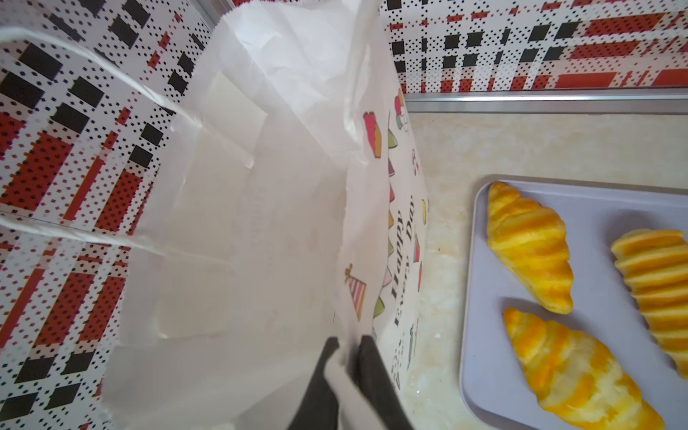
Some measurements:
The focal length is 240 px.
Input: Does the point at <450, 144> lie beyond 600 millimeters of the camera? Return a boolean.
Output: false
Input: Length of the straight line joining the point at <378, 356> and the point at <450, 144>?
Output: approx 361 millimeters
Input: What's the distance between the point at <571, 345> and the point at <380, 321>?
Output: Somewhere around 238 millimeters.
